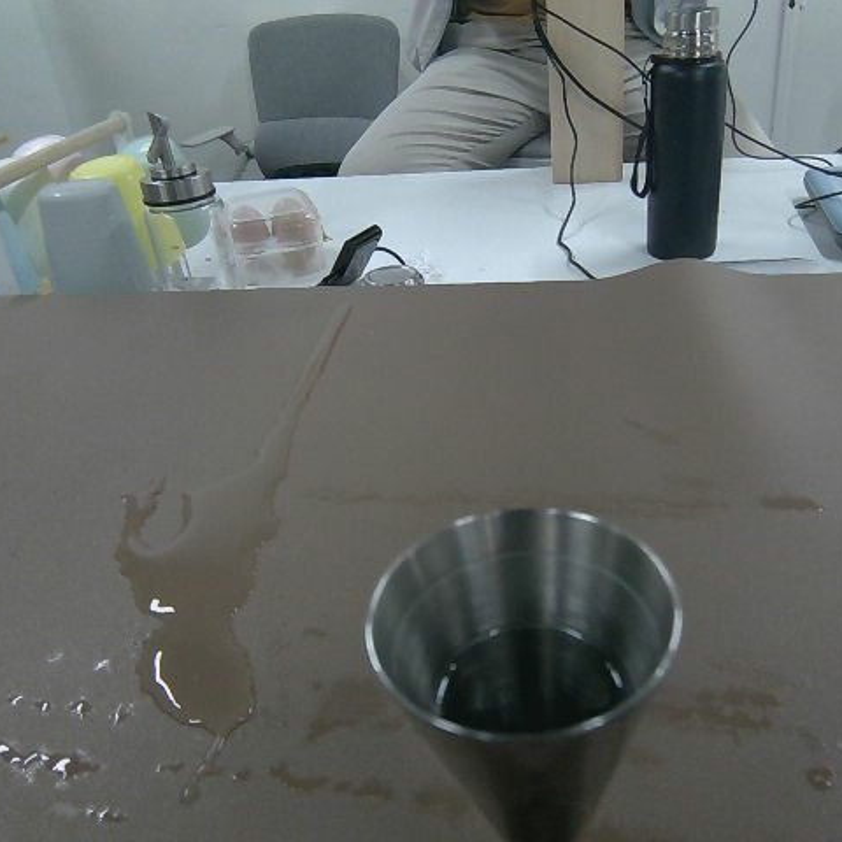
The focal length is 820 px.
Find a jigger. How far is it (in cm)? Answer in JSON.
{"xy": [523, 630], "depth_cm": 14.7}
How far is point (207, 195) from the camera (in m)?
0.60
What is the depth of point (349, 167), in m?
1.27
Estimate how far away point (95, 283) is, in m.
0.61
